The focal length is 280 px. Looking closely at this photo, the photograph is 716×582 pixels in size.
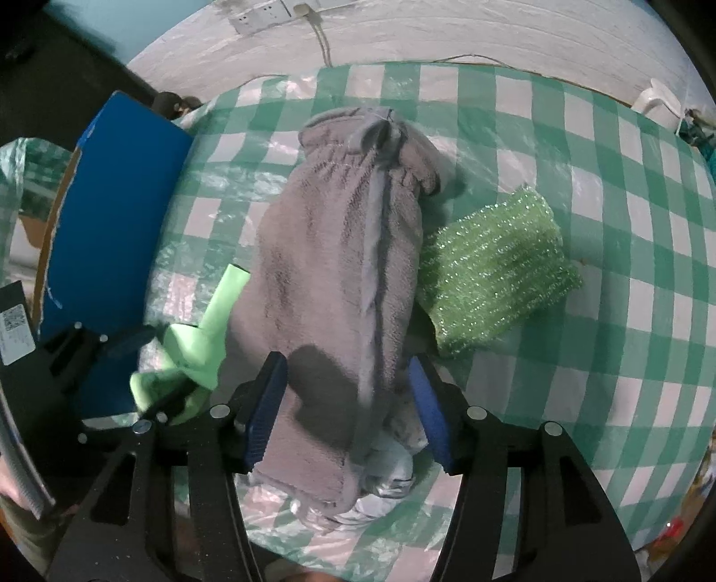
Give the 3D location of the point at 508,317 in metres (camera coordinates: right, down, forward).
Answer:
(0.093, 0.016, 0.139)

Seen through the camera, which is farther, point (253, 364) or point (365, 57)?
point (365, 57)

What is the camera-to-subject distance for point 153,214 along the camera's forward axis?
21.2 centimetres

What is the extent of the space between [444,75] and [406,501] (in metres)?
0.300

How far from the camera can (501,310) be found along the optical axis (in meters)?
0.139

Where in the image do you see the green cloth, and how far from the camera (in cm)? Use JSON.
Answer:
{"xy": [201, 331], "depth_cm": 19.1}

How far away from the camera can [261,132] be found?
204 mm

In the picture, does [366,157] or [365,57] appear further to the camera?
[365,57]

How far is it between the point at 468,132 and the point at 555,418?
201 mm

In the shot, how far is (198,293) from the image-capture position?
0.198 m

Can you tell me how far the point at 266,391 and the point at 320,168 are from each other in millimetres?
108

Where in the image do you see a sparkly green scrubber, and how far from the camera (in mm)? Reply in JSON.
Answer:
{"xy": [497, 264], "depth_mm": 142}

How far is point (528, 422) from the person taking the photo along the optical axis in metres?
0.129

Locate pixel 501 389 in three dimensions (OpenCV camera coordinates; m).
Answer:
(0.093, 0.060, 0.139)

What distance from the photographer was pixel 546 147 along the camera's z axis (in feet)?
0.460

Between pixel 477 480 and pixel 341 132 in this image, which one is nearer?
pixel 477 480

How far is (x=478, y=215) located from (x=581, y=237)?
8.0 centimetres

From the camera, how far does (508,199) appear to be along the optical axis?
0.490ft

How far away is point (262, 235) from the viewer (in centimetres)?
13.3
